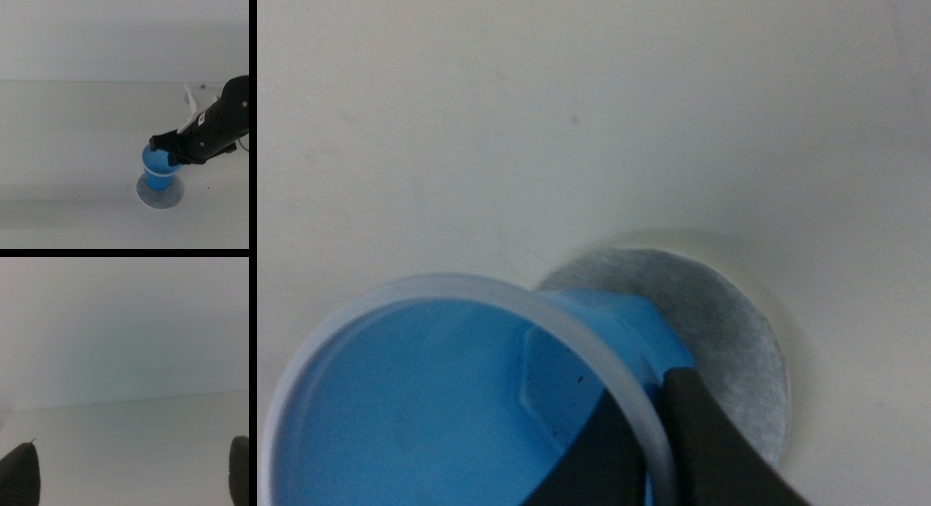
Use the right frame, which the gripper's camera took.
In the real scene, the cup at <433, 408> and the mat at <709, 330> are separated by 0.076 m, point to point.
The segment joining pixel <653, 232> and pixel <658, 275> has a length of 0.014 m.
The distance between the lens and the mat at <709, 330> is 0.178 m.
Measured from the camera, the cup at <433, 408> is 0.160 m away.
